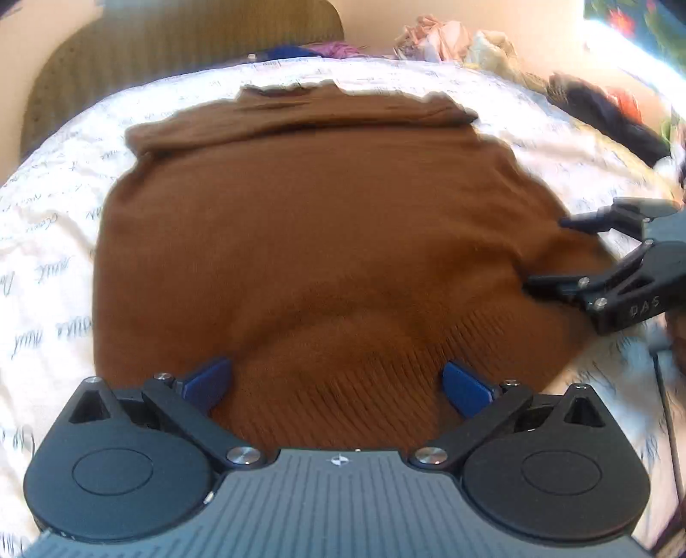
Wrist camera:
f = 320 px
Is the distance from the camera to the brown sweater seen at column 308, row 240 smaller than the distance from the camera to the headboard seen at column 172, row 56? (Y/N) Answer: Y
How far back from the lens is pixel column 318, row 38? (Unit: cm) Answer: 161.9 cm
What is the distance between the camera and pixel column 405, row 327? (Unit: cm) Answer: 15.6 cm
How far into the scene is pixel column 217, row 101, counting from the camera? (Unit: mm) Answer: 409 mm
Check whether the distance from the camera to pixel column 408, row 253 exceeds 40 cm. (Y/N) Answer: N
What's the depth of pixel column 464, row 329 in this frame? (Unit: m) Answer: 0.159 m
